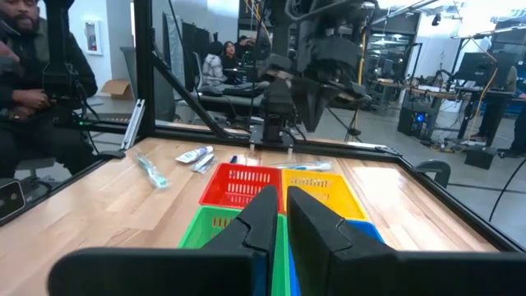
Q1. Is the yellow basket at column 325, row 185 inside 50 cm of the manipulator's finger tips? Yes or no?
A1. Yes.

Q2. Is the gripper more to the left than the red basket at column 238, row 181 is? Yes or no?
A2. No.

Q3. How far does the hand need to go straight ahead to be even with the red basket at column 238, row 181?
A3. Around 34.3 cm.

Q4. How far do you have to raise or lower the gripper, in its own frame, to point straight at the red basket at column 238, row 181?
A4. 17.1 cm down.

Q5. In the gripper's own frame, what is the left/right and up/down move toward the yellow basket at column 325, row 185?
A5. 10.5 cm right, then 17.8 cm down.

